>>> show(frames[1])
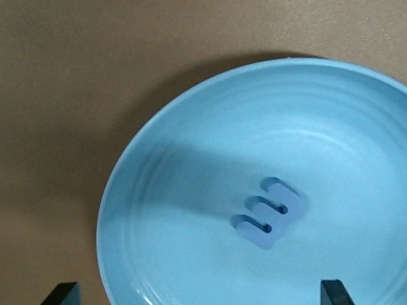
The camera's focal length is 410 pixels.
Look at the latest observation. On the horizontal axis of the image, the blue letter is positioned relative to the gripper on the right.
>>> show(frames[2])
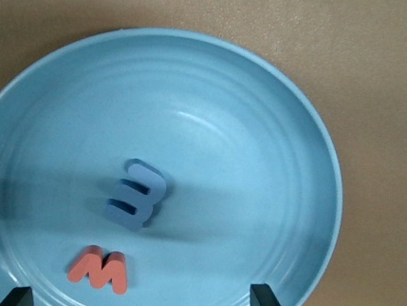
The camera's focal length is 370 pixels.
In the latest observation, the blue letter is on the left.
